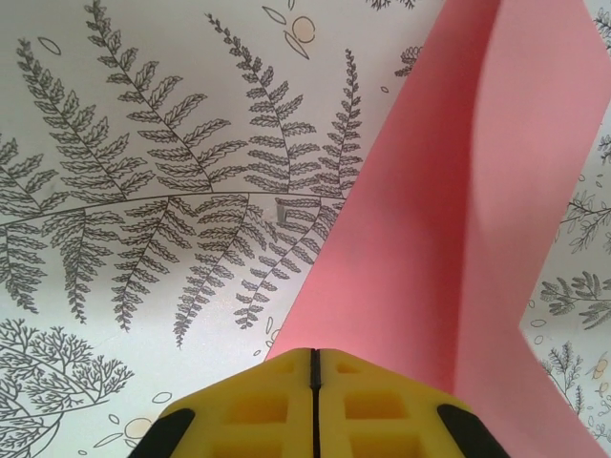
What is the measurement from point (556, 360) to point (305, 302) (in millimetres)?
164

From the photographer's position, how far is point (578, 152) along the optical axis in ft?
0.55

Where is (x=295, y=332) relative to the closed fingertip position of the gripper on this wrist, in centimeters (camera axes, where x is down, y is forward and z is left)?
(0.5, 4.8, 0.7)

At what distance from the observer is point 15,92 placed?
3.65 inches

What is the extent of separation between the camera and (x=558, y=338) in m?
0.20

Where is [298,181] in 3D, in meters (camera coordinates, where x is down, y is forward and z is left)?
(-0.016, 0.126, 0.004)

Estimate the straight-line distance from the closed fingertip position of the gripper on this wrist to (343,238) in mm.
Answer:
55

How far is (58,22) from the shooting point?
92 mm

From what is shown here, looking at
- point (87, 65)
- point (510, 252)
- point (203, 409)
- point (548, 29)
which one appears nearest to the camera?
point (203, 409)

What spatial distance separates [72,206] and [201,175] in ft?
0.12

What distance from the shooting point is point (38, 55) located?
0.09 m

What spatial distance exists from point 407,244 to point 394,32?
0.249 feet

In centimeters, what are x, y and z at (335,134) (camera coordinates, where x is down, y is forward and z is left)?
(-3.2, 12.6, -0.9)

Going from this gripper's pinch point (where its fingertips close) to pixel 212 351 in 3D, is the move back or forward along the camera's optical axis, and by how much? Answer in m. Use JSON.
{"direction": "forward", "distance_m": 0.038}

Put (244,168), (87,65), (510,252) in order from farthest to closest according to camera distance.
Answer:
(510,252), (244,168), (87,65)

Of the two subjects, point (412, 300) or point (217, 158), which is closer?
point (217, 158)

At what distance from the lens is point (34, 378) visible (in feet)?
0.37

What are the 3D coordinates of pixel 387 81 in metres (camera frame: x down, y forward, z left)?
(-0.051, 0.127, -0.027)

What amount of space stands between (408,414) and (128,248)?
9.1 cm

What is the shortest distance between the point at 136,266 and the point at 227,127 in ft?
0.17

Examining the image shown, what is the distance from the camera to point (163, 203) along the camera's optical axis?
4.43 inches

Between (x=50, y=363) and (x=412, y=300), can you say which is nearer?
(x=50, y=363)

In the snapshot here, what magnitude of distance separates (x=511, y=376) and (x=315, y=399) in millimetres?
168

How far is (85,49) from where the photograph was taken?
0.10 metres

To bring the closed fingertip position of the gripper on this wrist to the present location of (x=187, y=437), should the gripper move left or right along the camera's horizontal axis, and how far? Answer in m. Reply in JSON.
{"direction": "left", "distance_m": 0.020}

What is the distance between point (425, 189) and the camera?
143 mm

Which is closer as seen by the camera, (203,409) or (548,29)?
(203,409)
